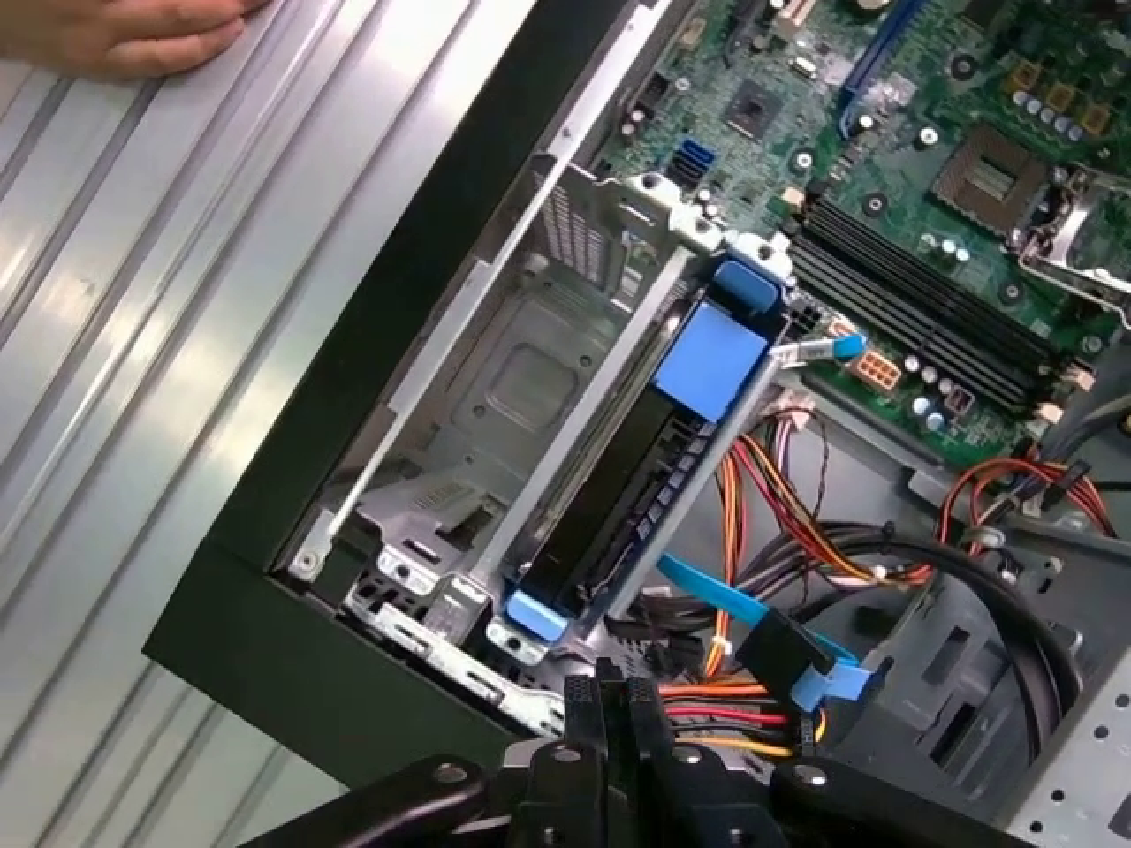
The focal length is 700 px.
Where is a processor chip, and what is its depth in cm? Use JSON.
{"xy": [992, 181], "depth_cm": 31.8}
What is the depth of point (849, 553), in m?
0.288
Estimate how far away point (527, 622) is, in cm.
18.4
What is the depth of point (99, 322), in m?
0.353
